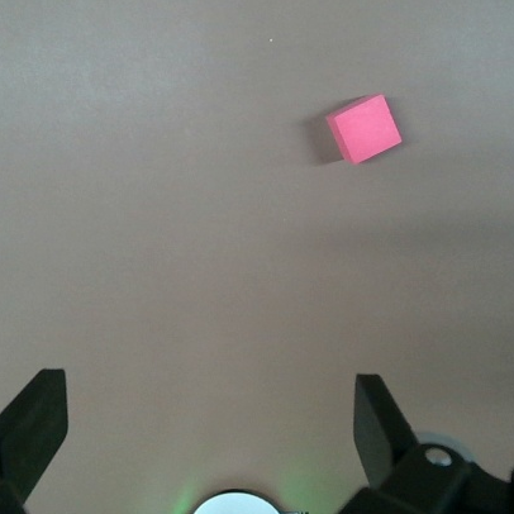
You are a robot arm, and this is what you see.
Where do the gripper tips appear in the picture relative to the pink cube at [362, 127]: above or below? below
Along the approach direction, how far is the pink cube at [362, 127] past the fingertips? approximately 40 centimeters
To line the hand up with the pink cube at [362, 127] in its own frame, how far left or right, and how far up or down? right: 14 centimeters, then up: 13 centimeters
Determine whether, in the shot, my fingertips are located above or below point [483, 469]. above
